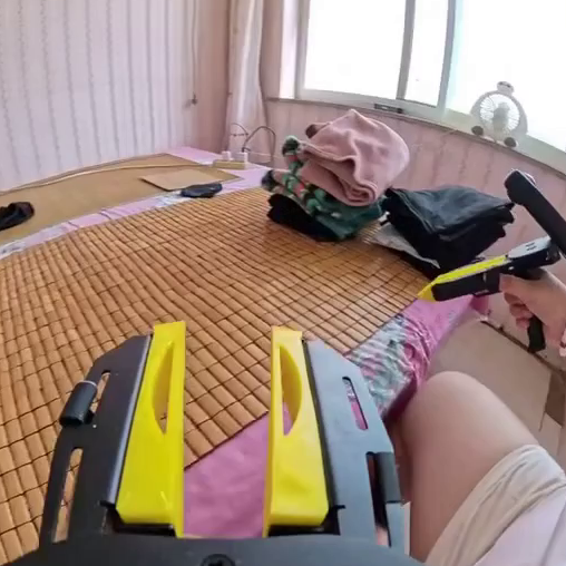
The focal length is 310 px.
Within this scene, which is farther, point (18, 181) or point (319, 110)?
point (319, 110)

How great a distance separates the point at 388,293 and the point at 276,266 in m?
0.300

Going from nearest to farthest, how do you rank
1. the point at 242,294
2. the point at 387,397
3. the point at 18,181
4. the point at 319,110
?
the point at 387,397, the point at 242,294, the point at 18,181, the point at 319,110

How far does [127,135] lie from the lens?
2003 millimetres

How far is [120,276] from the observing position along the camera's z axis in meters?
0.736

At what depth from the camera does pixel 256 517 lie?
335 mm

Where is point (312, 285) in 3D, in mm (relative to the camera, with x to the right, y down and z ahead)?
(74, 6, 784)

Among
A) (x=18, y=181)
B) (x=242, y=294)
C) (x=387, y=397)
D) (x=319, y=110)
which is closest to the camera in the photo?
(x=387, y=397)

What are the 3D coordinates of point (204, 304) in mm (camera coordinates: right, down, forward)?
(-171, 46, 672)

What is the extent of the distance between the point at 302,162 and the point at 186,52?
186.9cm

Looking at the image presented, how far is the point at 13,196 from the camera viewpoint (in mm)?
1332

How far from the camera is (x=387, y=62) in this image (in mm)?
1860

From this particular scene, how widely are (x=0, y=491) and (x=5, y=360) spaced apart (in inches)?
11.51

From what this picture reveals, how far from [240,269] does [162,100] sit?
78.97 inches

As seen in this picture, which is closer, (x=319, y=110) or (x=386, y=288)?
(x=386, y=288)

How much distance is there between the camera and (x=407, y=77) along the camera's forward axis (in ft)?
5.962

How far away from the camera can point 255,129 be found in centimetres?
244.2

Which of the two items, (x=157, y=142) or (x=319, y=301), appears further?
(x=157, y=142)

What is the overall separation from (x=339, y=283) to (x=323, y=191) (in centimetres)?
30.9

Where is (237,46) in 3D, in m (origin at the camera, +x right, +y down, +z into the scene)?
(-0.258, -1.789, 1.998)

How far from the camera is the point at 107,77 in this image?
1682 millimetres

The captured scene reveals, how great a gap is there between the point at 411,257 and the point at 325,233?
0.951 ft

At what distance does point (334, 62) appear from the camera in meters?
2.095
